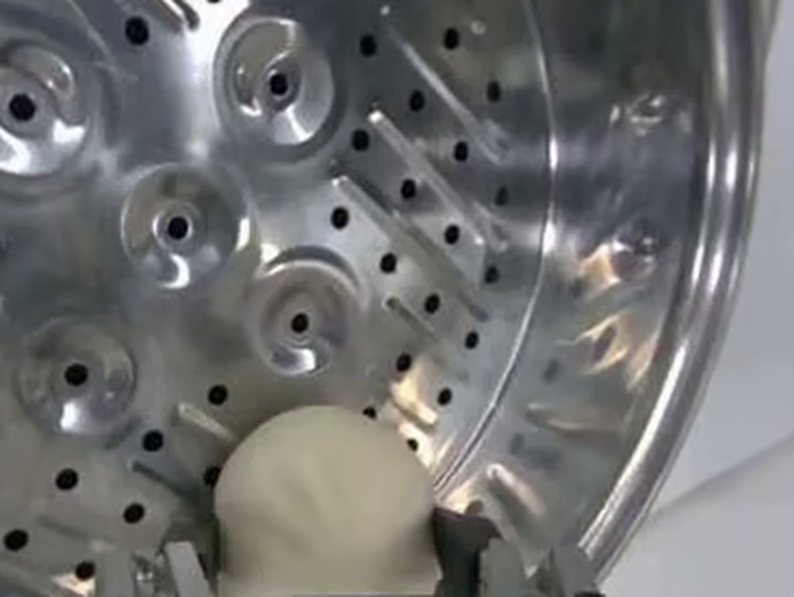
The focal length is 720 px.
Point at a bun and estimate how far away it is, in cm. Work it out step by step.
Location: (322, 502)
Edges: (215, 502), (432, 502)
Size in pixels = 432 - 215 = 217 px
Physical size ≈ 7.3 cm
Distance = focal length × physical size / size in pixels = 720 × 7.3 / 217 = 24.2 cm
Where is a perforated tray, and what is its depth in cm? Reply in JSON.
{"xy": [35, 281], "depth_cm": 19.7}
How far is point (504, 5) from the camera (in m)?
0.234
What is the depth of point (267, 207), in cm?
22.0
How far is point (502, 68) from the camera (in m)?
0.245
